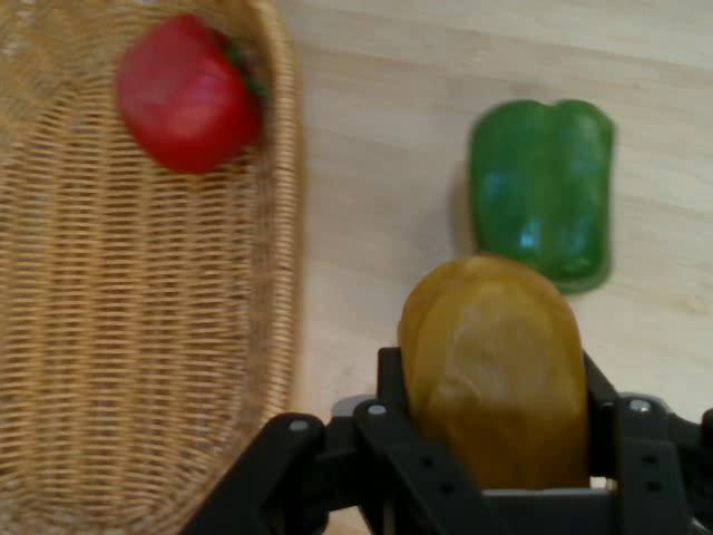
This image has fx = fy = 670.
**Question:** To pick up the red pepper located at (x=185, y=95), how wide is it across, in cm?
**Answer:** 6.3 cm

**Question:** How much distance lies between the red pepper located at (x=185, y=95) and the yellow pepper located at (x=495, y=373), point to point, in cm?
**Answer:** 22.8 cm

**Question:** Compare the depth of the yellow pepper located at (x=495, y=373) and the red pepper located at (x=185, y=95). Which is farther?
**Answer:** the red pepper

